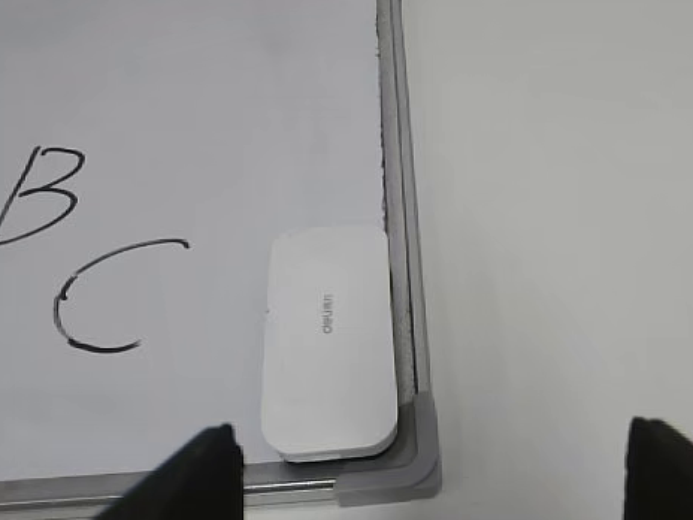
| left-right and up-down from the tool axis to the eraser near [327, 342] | left 4.5 cm, then down 7.9 cm |
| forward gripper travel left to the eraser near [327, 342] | 20.9 cm |
